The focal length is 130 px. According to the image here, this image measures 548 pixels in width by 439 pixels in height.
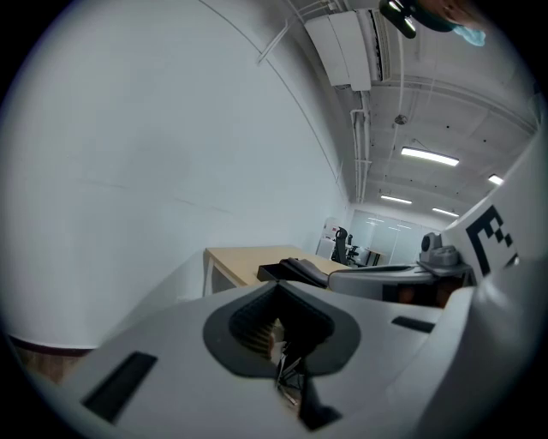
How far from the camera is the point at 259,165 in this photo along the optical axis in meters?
0.84

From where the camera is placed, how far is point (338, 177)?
241.3 centimetres

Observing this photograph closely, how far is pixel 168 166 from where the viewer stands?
1.414 ft

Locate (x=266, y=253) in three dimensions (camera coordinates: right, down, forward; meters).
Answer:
(-0.054, 0.233, 0.883)

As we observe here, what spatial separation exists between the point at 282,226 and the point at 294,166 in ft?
1.90

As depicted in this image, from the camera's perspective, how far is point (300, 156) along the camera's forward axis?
1.20m

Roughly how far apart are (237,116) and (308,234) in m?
1.57

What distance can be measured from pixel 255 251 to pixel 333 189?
2.04 meters

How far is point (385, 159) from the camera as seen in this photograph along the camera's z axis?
2.62 meters

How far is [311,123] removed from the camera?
4.136 feet

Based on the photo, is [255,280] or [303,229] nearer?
[255,280]

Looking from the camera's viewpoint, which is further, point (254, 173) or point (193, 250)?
point (254, 173)

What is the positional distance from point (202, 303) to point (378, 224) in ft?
16.45

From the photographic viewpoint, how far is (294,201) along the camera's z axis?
1.28 meters

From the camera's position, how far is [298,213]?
1.41 meters

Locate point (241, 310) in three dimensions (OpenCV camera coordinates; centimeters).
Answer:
(-2.0, 5.3, 6.5)

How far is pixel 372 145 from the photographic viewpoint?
98.05 inches

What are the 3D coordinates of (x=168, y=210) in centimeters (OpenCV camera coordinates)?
(-46.6, -4.2, 47.3)

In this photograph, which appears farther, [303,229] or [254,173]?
[303,229]

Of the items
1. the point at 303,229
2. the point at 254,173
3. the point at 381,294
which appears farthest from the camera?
the point at 303,229

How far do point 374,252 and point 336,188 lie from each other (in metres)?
2.79

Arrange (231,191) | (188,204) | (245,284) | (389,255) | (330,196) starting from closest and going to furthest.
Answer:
(245,284)
(188,204)
(231,191)
(330,196)
(389,255)

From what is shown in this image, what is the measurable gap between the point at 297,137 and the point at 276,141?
33.1 centimetres
